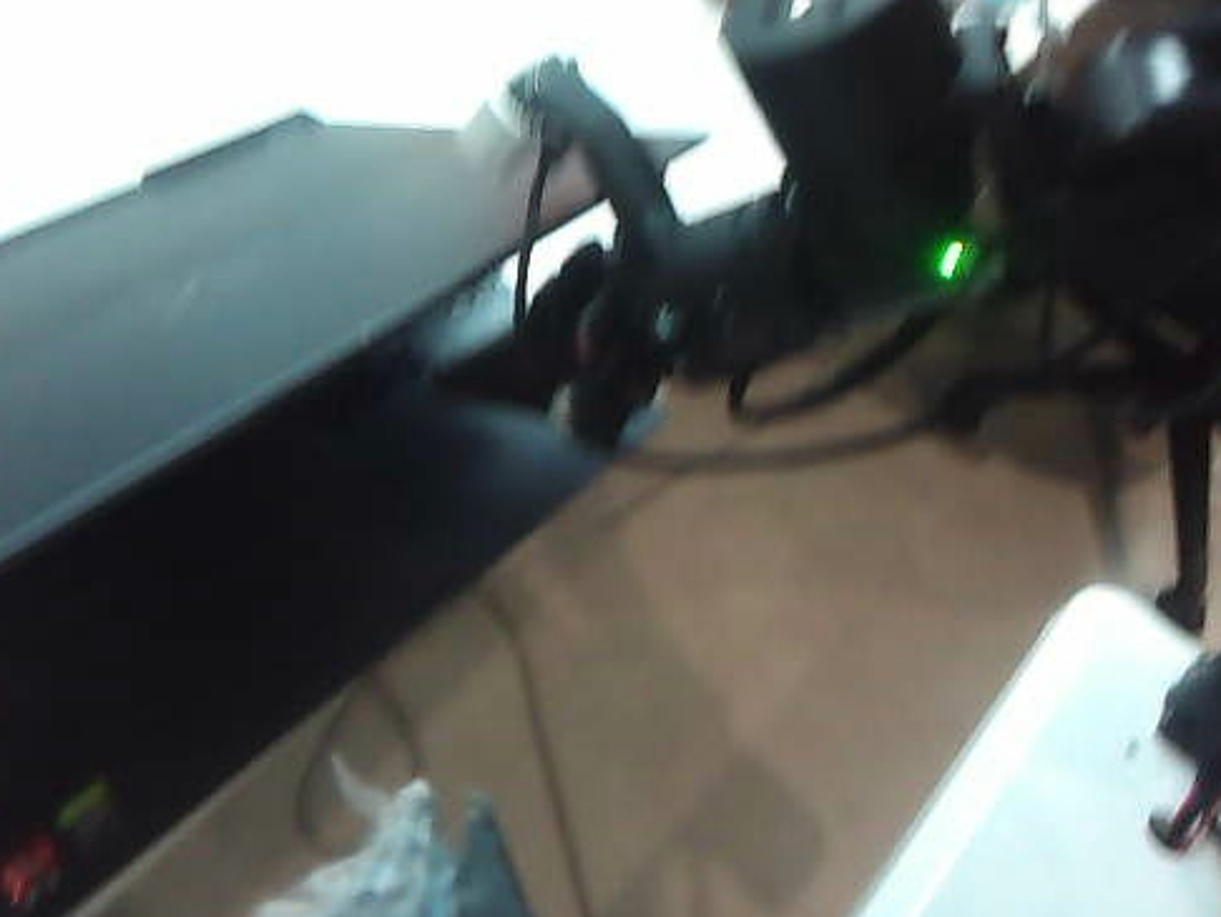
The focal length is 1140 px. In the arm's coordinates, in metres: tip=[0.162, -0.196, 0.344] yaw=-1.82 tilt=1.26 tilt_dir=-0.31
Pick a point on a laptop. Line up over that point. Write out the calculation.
Laptop: pixel (234, 609)
Going straight down, the gripper lands: below the picture
Error right in the picture ≈ -0.052 m
Error up in the picture ≈ 0.188 m
Picture right, in the arm's axes = (cos(yaw), sin(yaw)) = (cos(-1.82), sin(-1.82)) = (-0.247, -0.969)
Picture up, in the arm's axes = (-sin(yaw), cos(yaw)) = (0.969, -0.247)
Move = error right × picture right + error up × picture up = -0.052 × (-0.247, -0.969) + 0.188 × (0.969, -0.247) = (0.195, 0.004) m
New position = tip + move = (0.162, -0.196) + (0.195, 0.004) = (0.357, -0.192) m
Length of the move = √(0.195² + 0.004²) = 0.195 m
Lined up already (within 0.02 m)? 0.195 ≥ 0.02, so no
